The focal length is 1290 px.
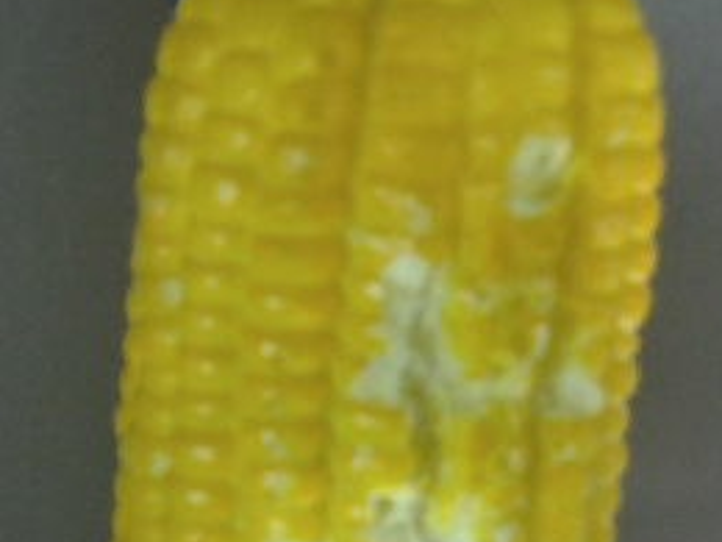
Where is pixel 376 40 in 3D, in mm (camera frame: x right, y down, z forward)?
(1, -21, 115)

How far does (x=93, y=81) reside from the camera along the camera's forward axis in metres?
0.154

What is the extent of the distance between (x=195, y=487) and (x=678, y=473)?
0.075 metres

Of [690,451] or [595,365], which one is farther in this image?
[690,451]

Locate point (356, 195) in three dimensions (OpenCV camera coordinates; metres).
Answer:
(0.000, -0.007, 0.114)

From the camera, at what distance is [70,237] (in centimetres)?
15.6

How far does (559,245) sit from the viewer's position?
4.56 inches

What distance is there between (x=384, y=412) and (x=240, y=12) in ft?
0.127

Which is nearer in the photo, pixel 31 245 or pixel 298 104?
pixel 298 104

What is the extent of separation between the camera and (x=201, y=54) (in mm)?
117

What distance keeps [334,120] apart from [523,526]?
0.136ft

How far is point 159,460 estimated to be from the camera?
0.121 meters

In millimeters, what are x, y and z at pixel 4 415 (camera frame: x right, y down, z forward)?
(-45, 18, 159)

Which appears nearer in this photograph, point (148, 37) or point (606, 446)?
point (606, 446)

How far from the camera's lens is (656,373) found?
168mm

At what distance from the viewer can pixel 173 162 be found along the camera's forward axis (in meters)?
0.118

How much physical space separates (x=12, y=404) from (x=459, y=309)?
6.9 centimetres

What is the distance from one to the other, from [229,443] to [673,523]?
75 millimetres

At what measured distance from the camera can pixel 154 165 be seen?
0.393 feet

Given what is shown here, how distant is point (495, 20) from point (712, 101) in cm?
5.7

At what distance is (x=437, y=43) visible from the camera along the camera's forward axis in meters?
0.114
